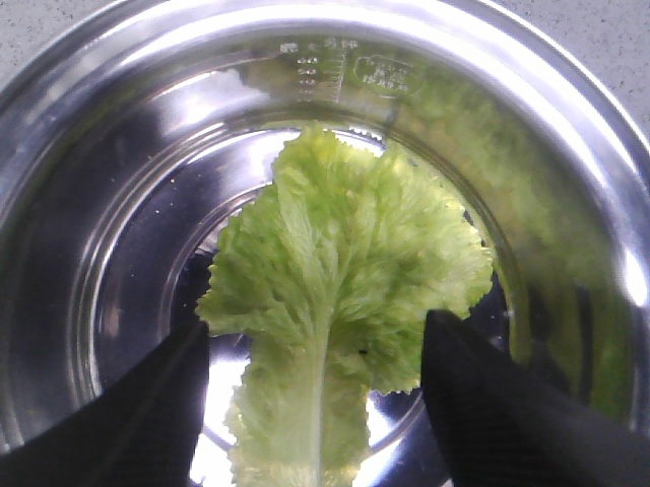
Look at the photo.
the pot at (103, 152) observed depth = 176 mm
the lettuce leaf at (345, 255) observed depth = 223 mm
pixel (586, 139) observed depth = 170 mm
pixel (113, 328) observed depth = 224 mm
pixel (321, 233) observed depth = 225 mm
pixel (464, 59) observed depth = 174 mm
